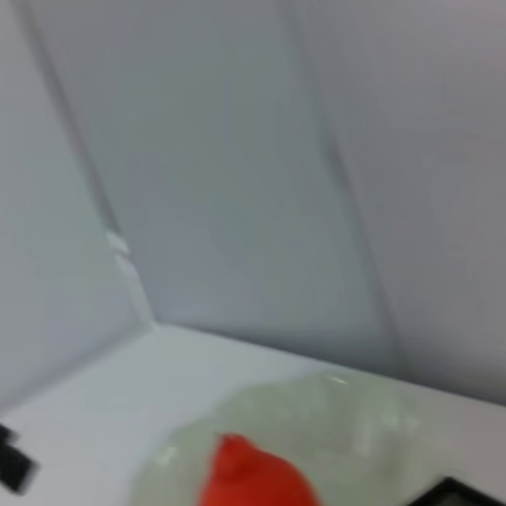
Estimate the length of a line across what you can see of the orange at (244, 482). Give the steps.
True size ≈ 6.6 cm
Edge pixels: (206, 482), (307, 482)
Size in the image = 307 - 206 = 101 px
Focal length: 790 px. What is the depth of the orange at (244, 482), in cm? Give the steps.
Distance = focal length · true size / size in the image = 790 · 6.6 / 101 = 51.6 cm
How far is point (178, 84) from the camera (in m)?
0.80
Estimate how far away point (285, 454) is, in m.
0.61
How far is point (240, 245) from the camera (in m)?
0.84
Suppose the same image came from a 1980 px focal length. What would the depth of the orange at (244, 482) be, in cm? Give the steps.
Distance = focal length · true size / size in the image = 1980 · 6.6 / 101 = 129.4 cm
